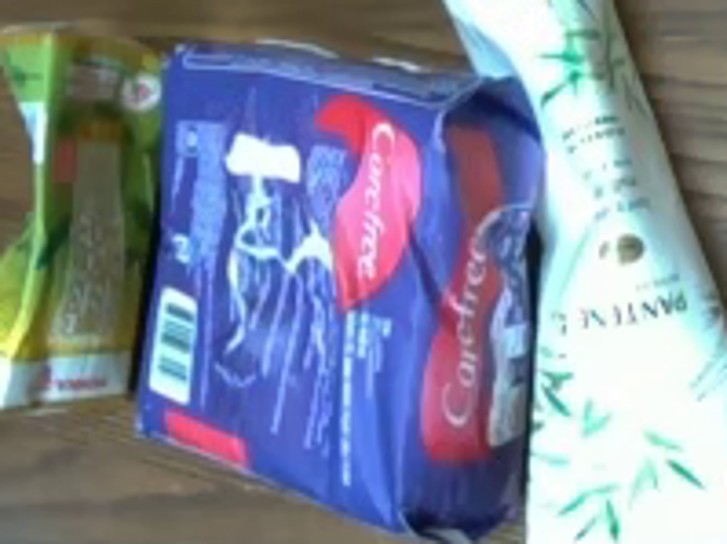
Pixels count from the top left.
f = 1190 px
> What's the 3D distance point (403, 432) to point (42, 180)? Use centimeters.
Around 16.0 cm.
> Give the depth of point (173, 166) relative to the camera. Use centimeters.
Around 37.7 cm.
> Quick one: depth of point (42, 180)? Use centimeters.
Around 40.4 cm.
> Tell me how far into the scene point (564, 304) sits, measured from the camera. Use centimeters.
Around 31.8 cm.
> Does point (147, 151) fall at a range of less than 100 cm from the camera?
Yes.
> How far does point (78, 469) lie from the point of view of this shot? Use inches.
Around 18.9 in.
